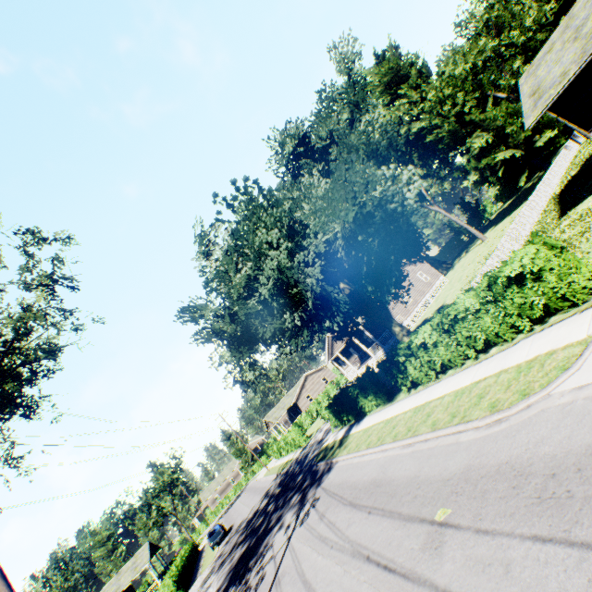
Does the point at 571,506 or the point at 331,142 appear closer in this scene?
the point at 571,506

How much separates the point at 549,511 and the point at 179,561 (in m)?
41.2

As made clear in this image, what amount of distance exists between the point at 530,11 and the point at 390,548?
43271 millimetres

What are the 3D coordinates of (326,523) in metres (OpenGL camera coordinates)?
(1.19, -8.97, -11.69)

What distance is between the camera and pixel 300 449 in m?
35.0

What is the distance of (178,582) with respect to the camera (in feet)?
86.0

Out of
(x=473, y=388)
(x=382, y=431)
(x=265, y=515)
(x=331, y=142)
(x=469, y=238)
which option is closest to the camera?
(x=473, y=388)

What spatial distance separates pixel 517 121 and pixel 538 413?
34666 millimetres

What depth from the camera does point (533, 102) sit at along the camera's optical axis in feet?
44.9

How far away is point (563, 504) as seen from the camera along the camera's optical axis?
446cm

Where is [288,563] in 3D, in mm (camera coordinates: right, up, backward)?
(-313, -10672, -11797)

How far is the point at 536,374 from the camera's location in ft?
24.0

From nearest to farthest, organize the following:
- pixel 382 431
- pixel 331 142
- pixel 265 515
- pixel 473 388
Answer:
pixel 473 388 → pixel 382 431 → pixel 265 515 → pixel 331 142

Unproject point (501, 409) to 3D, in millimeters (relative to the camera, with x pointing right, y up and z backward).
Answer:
(5166, -2844, -7430)

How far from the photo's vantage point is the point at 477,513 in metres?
5.72

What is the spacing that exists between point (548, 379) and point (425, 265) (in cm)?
3499

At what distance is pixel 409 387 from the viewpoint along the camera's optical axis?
16391 millimetres

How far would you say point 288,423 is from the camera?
6900 centimetres

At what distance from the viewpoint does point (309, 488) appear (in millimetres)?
17891

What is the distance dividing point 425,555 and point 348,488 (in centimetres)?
707

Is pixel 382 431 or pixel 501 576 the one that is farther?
pixel 382 431

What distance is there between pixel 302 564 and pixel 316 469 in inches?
392

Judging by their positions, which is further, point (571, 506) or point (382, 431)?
point (382, 431)
